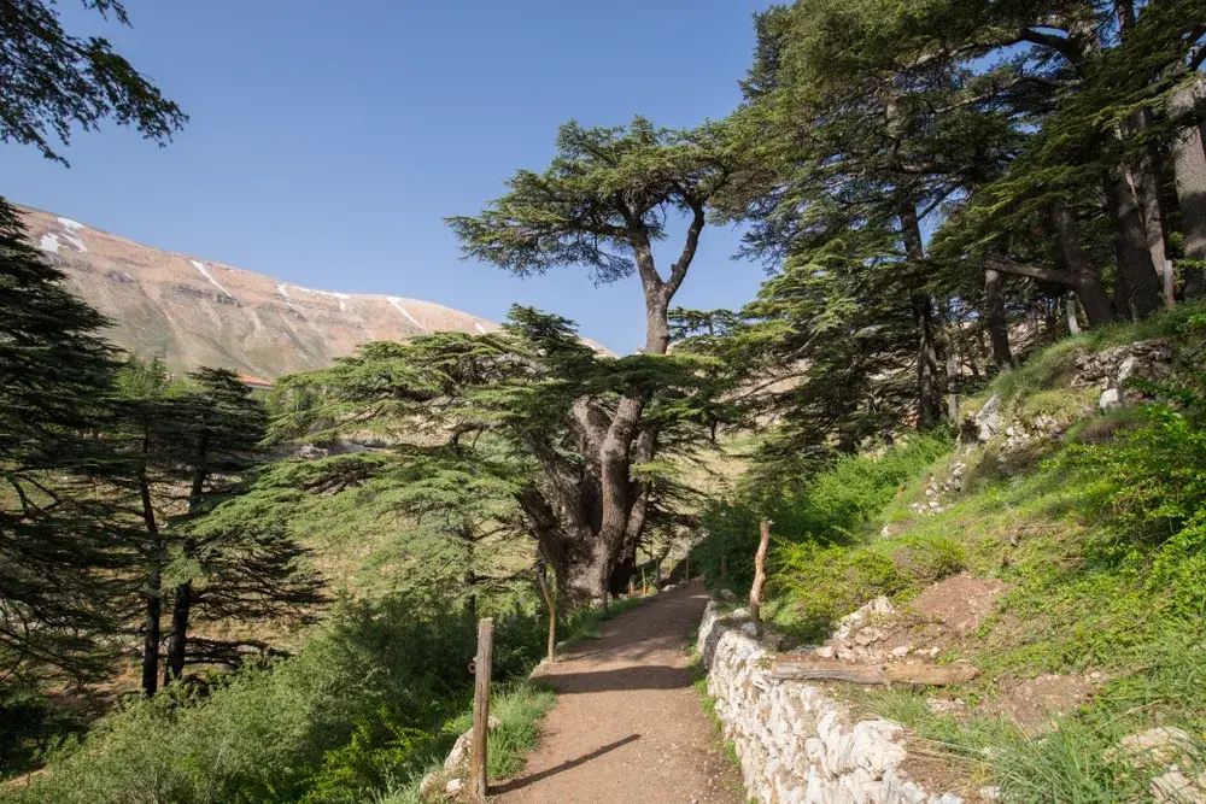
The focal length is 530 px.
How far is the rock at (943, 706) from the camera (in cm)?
362.9
